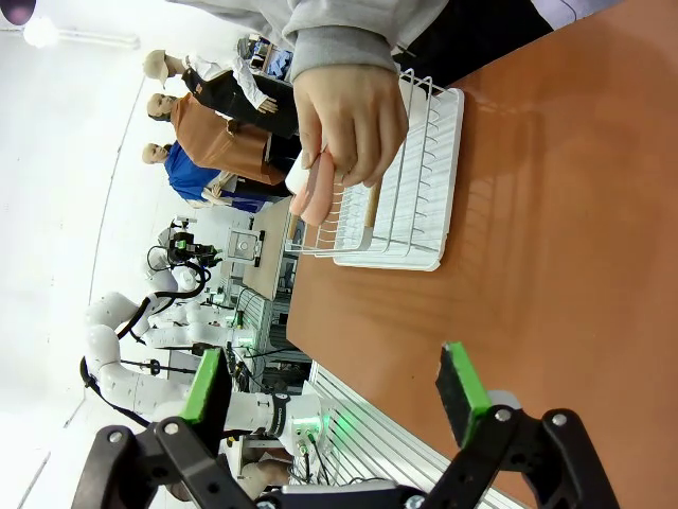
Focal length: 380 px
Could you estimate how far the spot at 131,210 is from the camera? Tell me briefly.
The camera sees the spot at 131,210 at a depth of 509.9 centimetres.
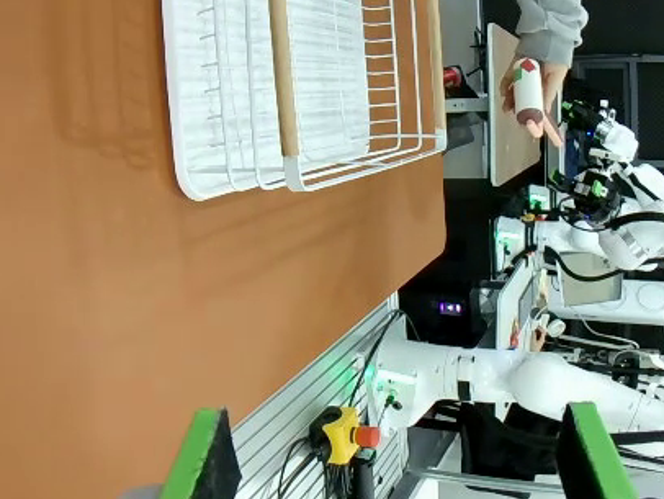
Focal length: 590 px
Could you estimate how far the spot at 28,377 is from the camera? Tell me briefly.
The camera sees the spot at 28,377 at a depth of 38.6 centimetres.
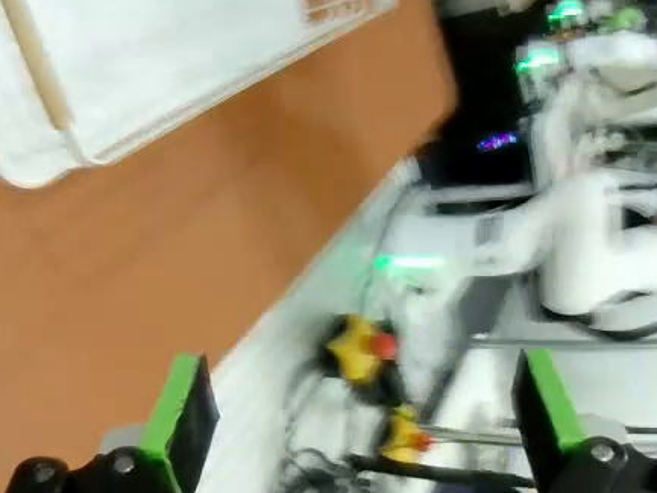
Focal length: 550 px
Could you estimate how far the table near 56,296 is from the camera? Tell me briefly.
The camera sees the table near 56,296 at a depth of 39.5 centimetres.
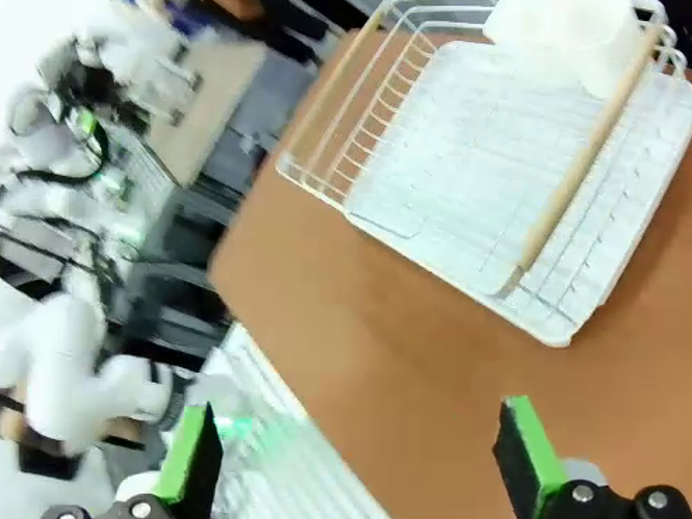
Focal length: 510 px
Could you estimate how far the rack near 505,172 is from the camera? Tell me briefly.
The camera sees the rack near 505,172 at a depth of 58.5 centimetres.
